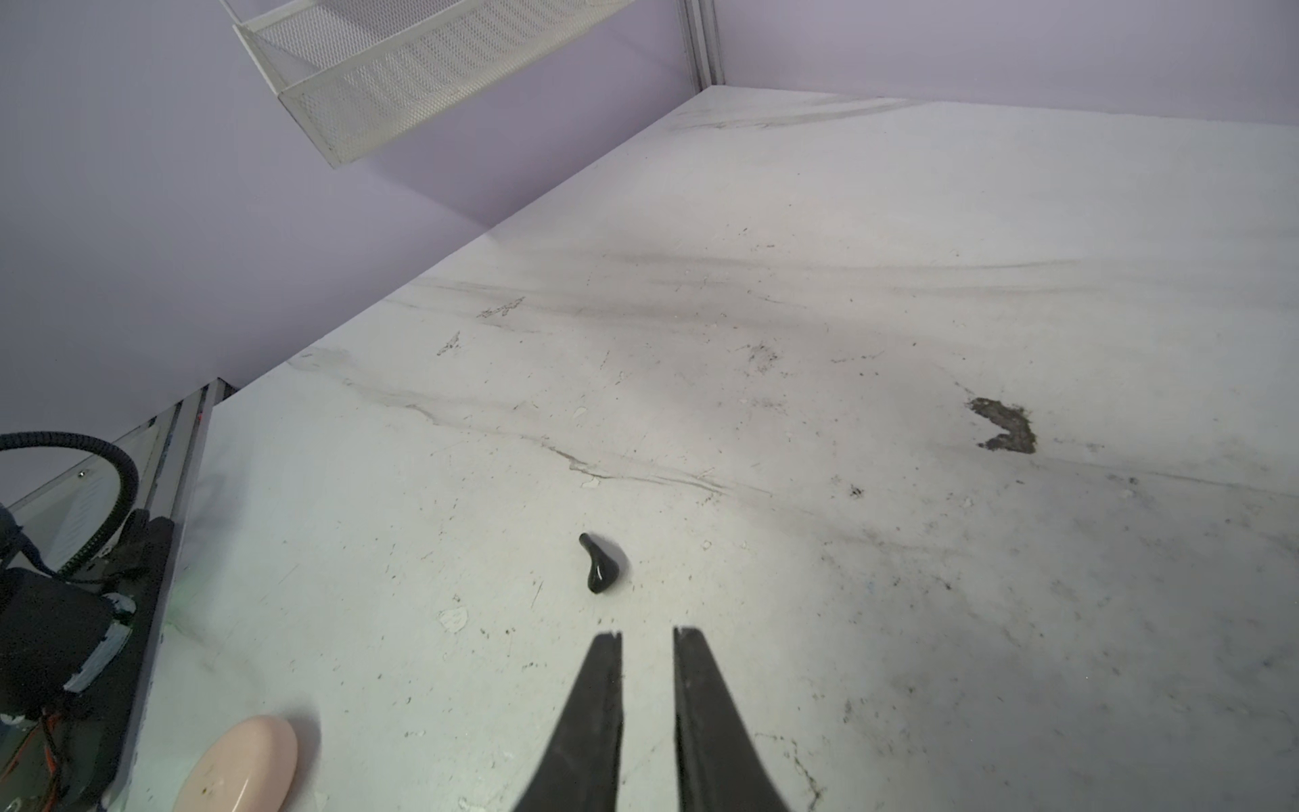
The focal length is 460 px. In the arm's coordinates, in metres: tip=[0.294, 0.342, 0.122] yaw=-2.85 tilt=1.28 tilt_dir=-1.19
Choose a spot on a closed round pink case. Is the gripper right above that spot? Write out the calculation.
Closed round pink case: at (238, 762)
Spot straight below the gripper: (726, 761)
Error right in the image ≈ -0.211 m
Error up in the image ≈ 0.006 m
Image right, in the arm's axes = (cos(yaw), sin(yaw)) = (cos(-2.85), sin(-2.85)) = (-0.958, -0.287)
Image up, in the arm's axes = (-sin(yaw), cos(yaw)) = (0.287, -0.958)
Move = error right * image right + error up * image up = -0.211 * (-0.958, -0.287) + 0.006 * (0.287, -0.958) = (0.204, 0.055) m
Goal = tip + move = (0.294, 0.342) + (0.204, 0.055) = (0.498, 0.397) m
Distance to move = sqrt(0.204^2 + 0.055^2) = 0.211 m
Lined up (within 0.02 m)? 0.211 >= 0.02, so no
